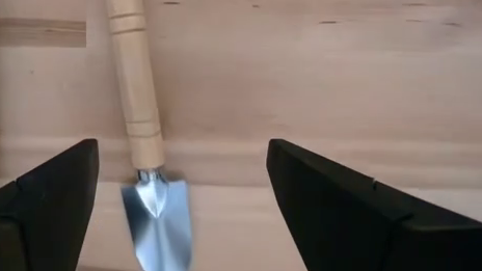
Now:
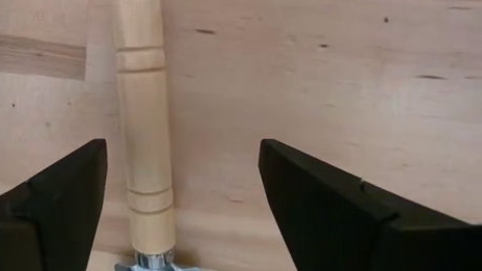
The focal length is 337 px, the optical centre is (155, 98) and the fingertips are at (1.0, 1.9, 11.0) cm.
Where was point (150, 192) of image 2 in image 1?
[143, 120]
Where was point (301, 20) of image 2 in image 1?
out of view
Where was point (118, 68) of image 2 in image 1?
[112, 31]
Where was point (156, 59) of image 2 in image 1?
[139, 22]
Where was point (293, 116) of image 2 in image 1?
[242, 59]
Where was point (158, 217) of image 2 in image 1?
[150, 140]
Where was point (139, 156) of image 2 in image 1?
[132, 95]
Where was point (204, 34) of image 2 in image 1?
[170, 5]
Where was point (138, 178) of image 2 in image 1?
[133, 111]
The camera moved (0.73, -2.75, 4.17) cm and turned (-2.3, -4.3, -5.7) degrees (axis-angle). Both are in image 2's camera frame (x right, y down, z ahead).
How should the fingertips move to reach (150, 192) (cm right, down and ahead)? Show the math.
Same point in image 1: (143, 120)
Lens distortion: small
Without the rotation = (143, 120) rotated by (2.3, 4.3, 5.7) degrees = (167, 106)
Disparity in y = 106 - 192 = -86 px
Pixels from centre = 106 - 98 = 8 px
Depth = (focal length · move down - pixels from centre · move ahead) / disparity = (337 · (-2.75) - 8 · 4.17) / (-86) = (-926.75 - 33.36) / (-86) = -960.11 / (-86) = 11.2 cm
Right of the camera = (x - centre x) · depth / focal length = (150 - 155) · 11.2 / 337 = -0.2 cm
Down from the camera = (y - centre y) · depth / focal length = (192 - 98) · 11.2 / 337 = 3.1 cm
From the fingertips = (right, down, depth) - fingertips = (-0.2, 3.1, 11.2) - (1.0, 1.9, 11.0) = (-1.2, 1.2, 0.2) cm
Between the fingers? maybe
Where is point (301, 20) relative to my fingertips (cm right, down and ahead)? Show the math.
Same point in image 1: out of view, so can't triangulate
Depth ≈ 11.3 cm
Right of the camera = (x - centre x) · depth / focal length = (301 - 155) · 11.3 / 337 = 4.9 cm
Down from the camera = (y - centre y) · depth / focal length = (20 - 98) · 11.3 / 337 = -2.6 cm
From the fingertips = (right, down, depth) - fingertips = (4.9, -2.6, 11.3) - (1.0, 1.9, 11.0) = (3.9, -4.5, 0.3) cm
Between the fingers? no
